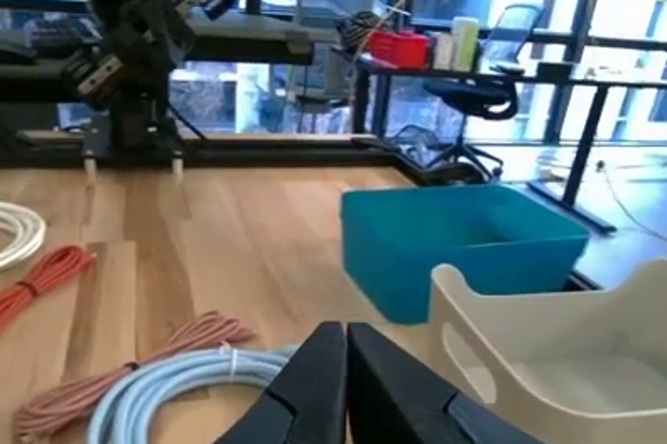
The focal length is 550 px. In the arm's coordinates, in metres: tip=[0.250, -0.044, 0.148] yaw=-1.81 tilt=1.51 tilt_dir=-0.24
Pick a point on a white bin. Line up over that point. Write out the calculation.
White bin: pixel (654, 367)
Going straight down, the gripper lands: below the picture
Error right in the picture ≈ 0.248 m
Error up in the picture ≈ 0.221 m
Picture right, in the arm's axes = (cos(yaw), sin(yaw)) = (cos(-1.81), sin(-1.81)) = (-0.237, -0.972)
Picture up, in the arm's axes = (-sin(yaw), cos(yaw)) = (0.972, -0.237)
Move = error right × picture right + error up × picture up = 0.248 × (-0.237, -0.972) + 0.221 × (0.972, -0.237) = (0.156, -0.293) m
New position = tip + move = (0.250, -0.044) + (0.156, -0.293) = (0.406, -0.337) m
Distance to move = √(0.156² + (-0.293)²) = 0.332 m
Lined up before moving (within 0.02 m)? 0.332 ≥ 0.02, so no
